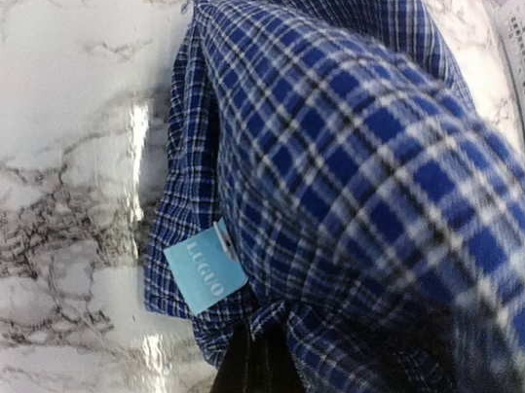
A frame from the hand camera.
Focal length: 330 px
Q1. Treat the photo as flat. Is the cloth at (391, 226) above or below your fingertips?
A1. The cloth at (391, 226) appears above the fingertips in the photo.

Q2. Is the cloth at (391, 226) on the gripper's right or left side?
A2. The cloth at (391, 226)? right.

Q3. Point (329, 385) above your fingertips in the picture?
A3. No.

